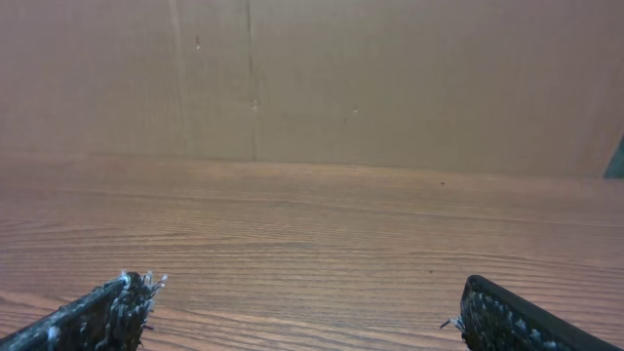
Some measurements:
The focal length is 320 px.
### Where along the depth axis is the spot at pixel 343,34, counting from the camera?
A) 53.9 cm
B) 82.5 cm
A) 53.9 cm

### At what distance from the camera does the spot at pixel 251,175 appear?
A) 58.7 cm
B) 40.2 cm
A) 58.7 cm

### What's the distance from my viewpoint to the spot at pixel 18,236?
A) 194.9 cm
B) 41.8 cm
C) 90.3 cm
B) 41.8 cm

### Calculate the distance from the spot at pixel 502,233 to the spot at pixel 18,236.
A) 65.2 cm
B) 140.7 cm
A) 65.2 cm

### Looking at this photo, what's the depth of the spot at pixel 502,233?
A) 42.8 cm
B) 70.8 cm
A) 42.8 cm

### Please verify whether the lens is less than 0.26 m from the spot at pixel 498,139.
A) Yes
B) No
B) No

